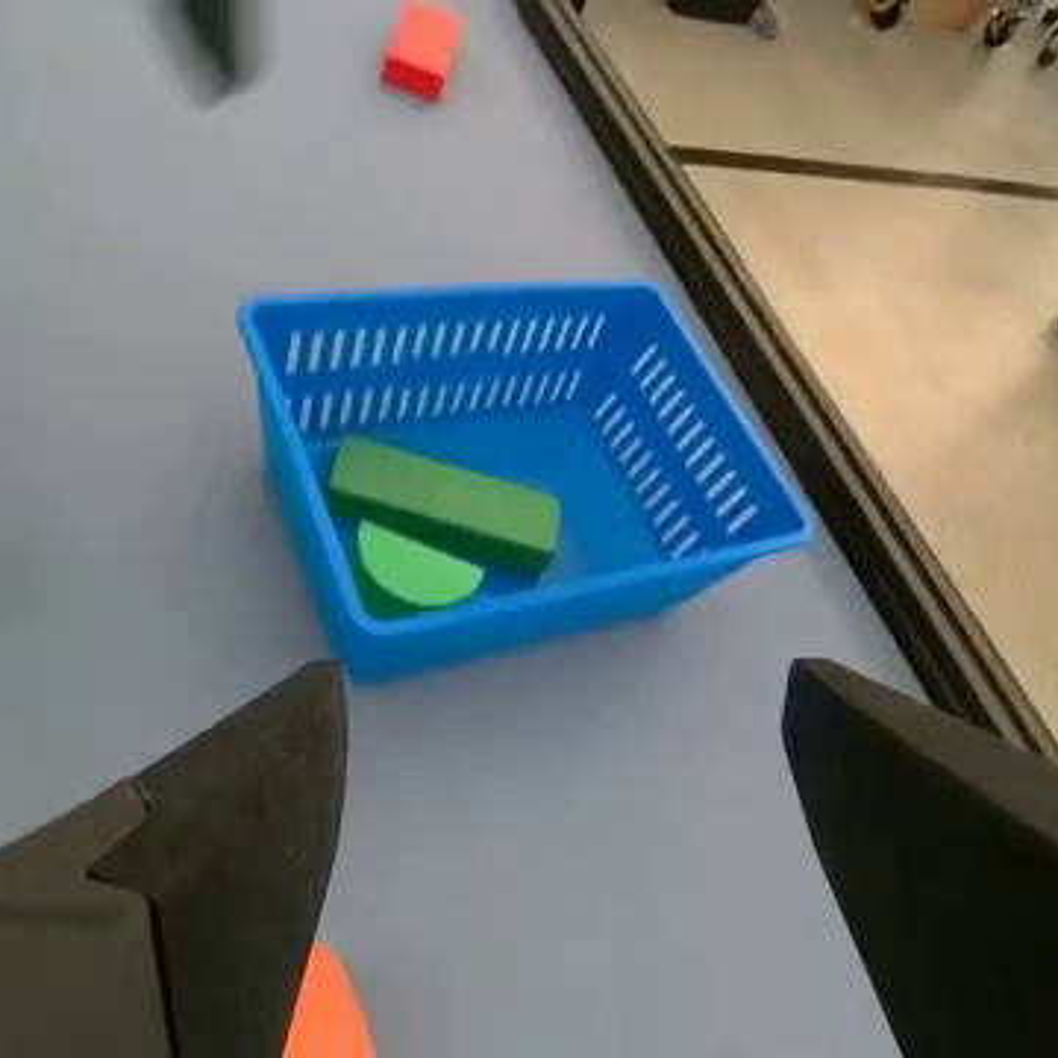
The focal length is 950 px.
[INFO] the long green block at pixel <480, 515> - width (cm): 2.6
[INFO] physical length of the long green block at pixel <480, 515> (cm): 7.4
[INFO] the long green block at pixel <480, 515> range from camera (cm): 30.3
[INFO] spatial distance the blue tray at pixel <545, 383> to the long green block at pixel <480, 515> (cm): 6.6
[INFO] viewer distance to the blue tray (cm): 34.2
